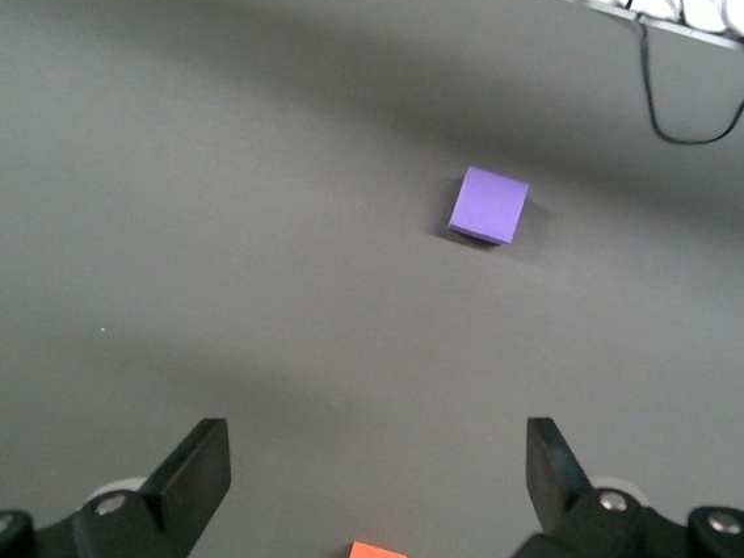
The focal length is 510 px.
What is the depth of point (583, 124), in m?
0.554
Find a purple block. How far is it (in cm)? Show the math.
Location: (492, 198)
Edges: (478, 238), (499, 174)
Size in the image = √((499 - 478)² + (238 - 174)²) = 67 px
Actual size ≈ 6.5 cm
Depth = focal length · actual size / size in the image = 510 · 6.5 / 67 = 49.5 cm
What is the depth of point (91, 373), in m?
0.566
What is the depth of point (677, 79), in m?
0.552
